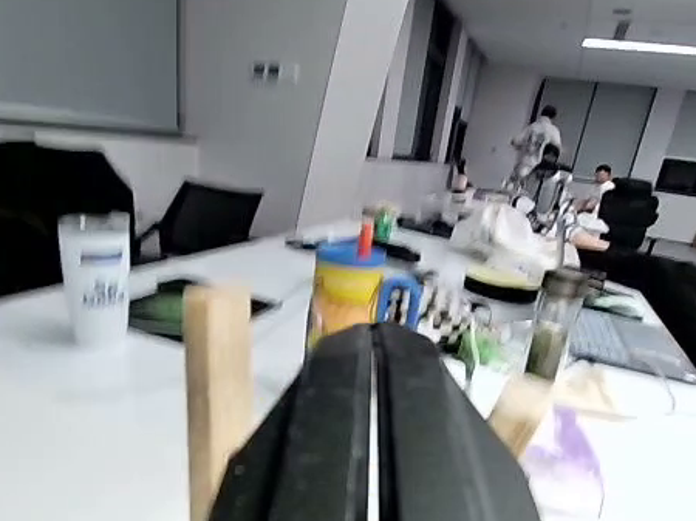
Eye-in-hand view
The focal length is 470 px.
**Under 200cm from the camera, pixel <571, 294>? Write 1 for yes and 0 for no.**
1

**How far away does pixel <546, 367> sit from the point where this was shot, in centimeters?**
The depth is 70.3cm.

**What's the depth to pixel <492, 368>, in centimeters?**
About 68.5cm from the camera.

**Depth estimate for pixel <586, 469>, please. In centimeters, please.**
It's about 44.3cm away.

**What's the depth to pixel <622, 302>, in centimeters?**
121.7cm.

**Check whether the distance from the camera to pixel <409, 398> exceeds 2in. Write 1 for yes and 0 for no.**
1

